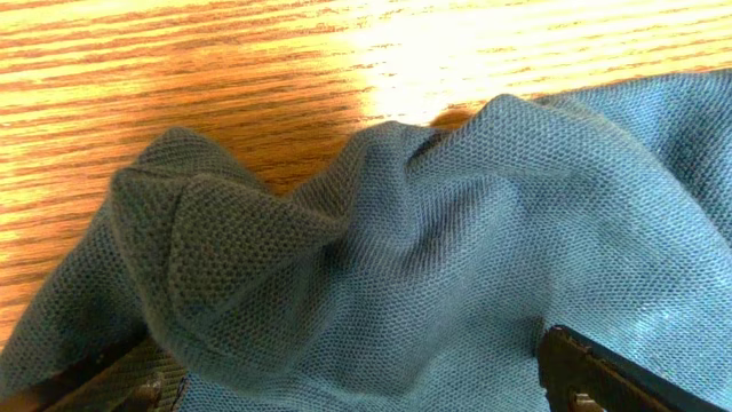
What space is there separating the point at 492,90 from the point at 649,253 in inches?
2.10

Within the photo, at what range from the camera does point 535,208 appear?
0.286 ft

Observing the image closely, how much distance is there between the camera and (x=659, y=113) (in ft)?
0.295

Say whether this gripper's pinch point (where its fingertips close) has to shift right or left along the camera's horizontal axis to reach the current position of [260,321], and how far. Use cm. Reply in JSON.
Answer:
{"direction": "left", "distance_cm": 1.9}

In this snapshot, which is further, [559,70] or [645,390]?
[559,70]

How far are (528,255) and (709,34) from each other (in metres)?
0.079

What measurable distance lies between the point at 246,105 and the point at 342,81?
24mm

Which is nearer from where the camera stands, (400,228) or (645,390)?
(645,390)

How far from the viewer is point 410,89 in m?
0.092

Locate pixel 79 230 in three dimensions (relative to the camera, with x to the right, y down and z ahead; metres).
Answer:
(-0.070, 0.006, 0.089)

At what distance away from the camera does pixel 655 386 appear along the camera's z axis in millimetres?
63

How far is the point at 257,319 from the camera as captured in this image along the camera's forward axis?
7.0cm

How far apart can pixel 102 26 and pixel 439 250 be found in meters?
0.089

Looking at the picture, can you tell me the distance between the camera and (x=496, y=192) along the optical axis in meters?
0.084

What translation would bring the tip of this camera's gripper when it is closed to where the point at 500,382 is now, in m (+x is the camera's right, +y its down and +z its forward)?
(0.035, 0.012, 0.000)

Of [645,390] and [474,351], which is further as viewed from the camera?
[474,351]

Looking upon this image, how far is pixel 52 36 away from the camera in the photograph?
80 millimetres

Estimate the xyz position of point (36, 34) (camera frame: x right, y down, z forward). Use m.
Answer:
(-0.072, -0.037, 0.080)

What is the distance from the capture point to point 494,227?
0.086 m

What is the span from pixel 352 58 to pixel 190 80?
0.125 feet

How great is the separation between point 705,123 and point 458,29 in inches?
2.47

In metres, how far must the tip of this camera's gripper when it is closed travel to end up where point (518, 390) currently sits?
0.043

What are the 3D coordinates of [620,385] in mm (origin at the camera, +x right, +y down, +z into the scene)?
(46, 32, 67)

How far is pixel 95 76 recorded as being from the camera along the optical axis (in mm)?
83
